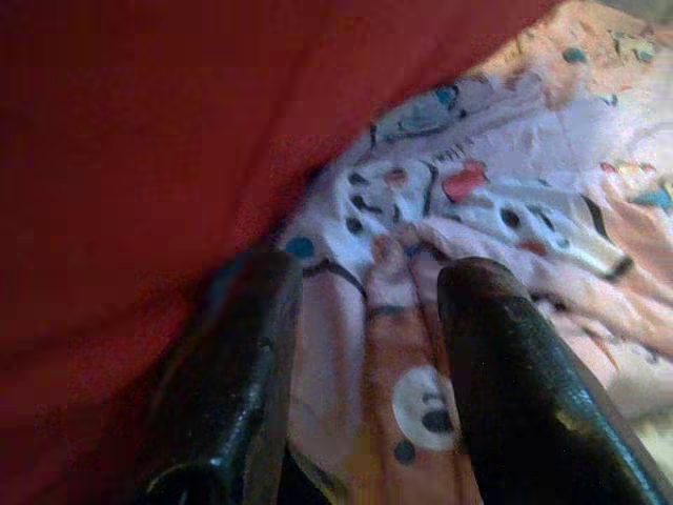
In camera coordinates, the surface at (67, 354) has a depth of 21.3 centimeters.
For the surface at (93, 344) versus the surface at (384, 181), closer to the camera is the surface at (93, 344).
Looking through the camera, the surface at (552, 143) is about 51.8 centimeters away.
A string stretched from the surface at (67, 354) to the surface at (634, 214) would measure 49.5 centimeters.
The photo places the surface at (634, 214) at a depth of 42.7 centimeters.
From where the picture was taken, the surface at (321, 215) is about 38.0 centimeters away.
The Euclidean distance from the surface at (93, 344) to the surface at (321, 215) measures 20.9 centimeters.
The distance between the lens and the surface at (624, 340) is 33.7 centimeters.
